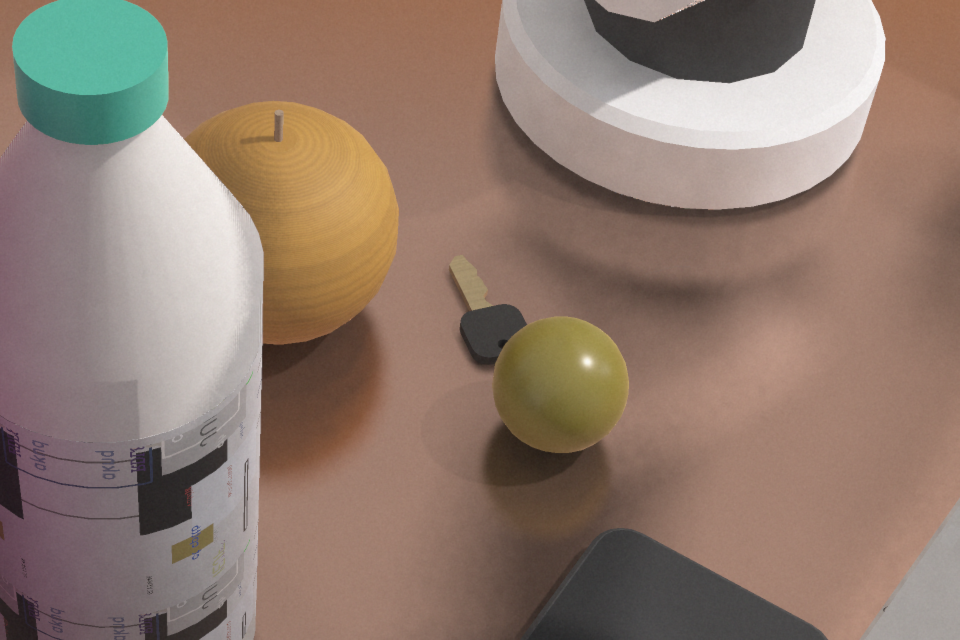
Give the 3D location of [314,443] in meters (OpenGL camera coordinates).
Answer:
(-0.048, -0.036, -0.594)

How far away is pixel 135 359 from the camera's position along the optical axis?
16.57 inches

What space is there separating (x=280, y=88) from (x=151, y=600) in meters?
0.260

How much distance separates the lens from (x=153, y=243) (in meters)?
0.415

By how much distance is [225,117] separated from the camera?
59.3cm

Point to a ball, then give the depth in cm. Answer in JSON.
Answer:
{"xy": [560, 384], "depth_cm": 57.2}

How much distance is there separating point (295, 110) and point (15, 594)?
0.174 m

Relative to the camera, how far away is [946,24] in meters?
0.756

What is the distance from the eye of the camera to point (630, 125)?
652 millimetres

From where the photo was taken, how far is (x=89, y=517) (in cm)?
45.5

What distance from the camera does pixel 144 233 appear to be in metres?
0.414

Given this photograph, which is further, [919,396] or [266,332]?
[919,396]

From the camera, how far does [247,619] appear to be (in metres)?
0.528

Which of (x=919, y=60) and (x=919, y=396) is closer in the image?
(x=919, y=396)

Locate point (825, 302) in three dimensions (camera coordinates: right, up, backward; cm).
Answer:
(11.1, 0.6, -65.3)

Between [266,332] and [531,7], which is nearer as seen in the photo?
[266,332]

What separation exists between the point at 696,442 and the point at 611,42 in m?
0.146

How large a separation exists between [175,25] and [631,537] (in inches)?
10.41
